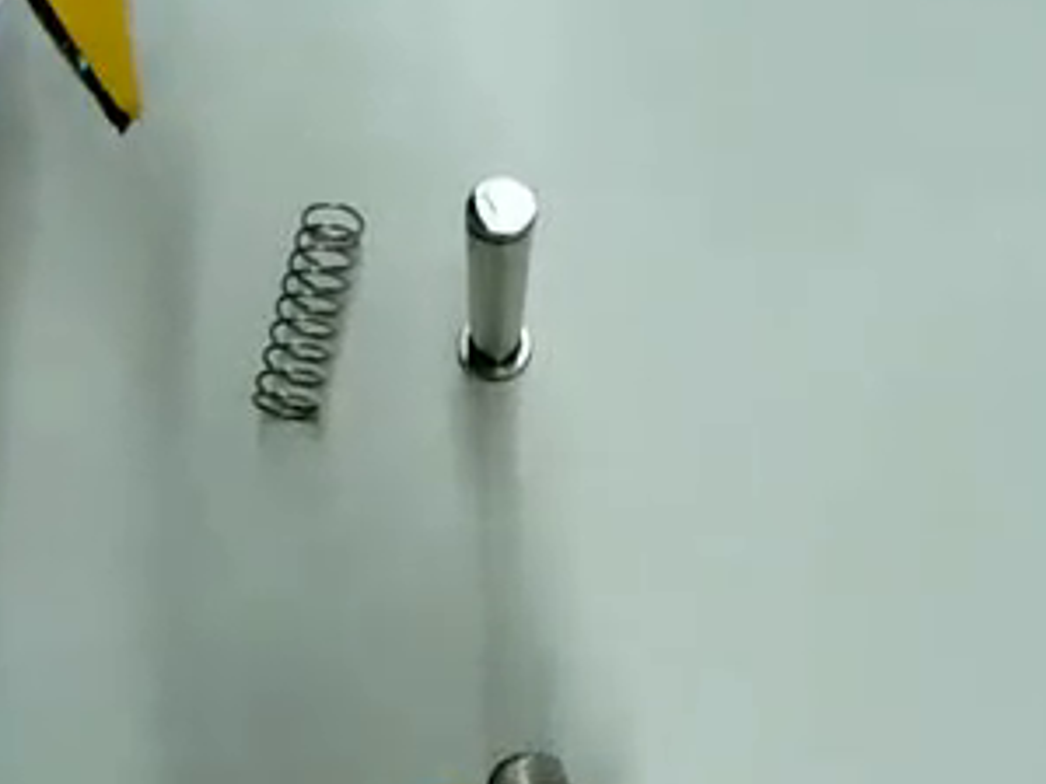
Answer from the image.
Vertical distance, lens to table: 15.6 centimeters.
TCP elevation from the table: 1.8 centimeters.
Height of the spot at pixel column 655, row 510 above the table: 0.0 centimeters.
